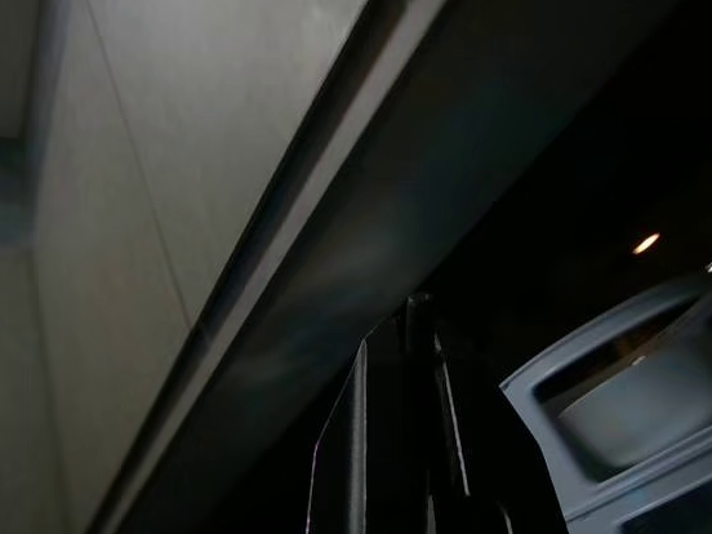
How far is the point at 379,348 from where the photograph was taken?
0.295 feet

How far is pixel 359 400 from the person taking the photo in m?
0.080

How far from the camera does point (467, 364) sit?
8.4cm

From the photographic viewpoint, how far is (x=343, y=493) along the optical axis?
68 mm

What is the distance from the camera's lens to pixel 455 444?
0.071m

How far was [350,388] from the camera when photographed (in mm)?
83

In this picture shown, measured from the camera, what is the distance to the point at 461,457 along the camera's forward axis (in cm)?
6.9

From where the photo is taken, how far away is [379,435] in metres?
0.075

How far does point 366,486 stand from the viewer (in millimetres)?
69
